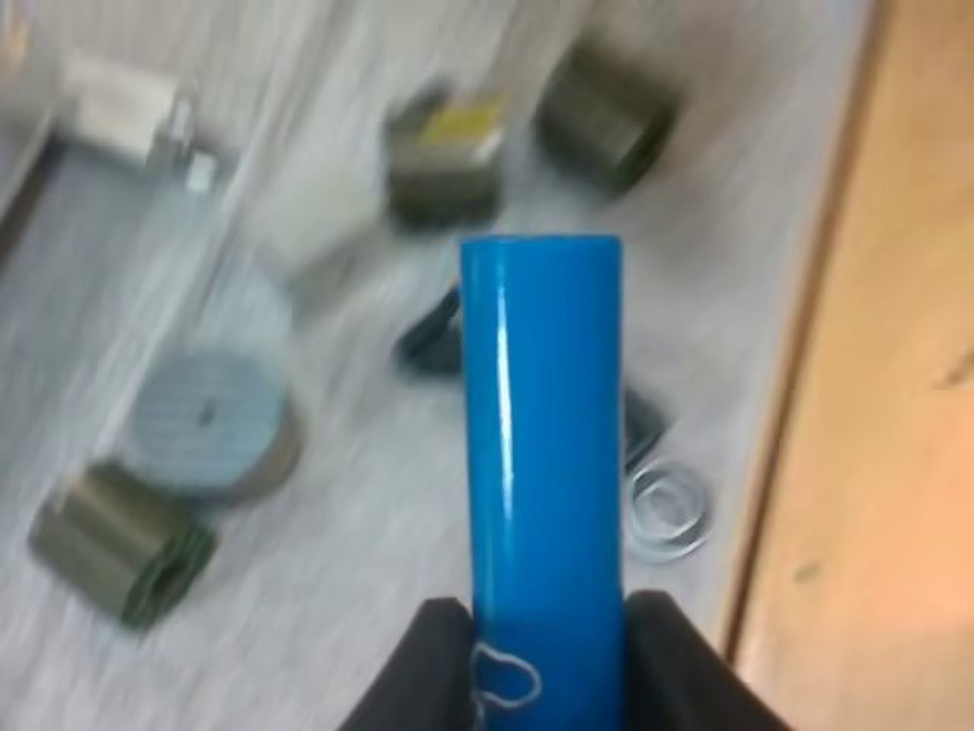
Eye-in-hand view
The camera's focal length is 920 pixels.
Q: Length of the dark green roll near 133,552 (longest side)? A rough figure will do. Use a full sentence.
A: Taking its longest dimension, the dark green roll near 133,552 measures about 2 in.
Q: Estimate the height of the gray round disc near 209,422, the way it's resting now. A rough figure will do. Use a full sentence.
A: In this pose, the height of the gray round disc near 209,422 is 1 in.
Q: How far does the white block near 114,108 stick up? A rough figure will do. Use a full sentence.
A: As it sits, the white block near 114,108 is 1 in tall.
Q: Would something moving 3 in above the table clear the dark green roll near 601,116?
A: yes
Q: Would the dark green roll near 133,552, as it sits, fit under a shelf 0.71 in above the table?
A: no
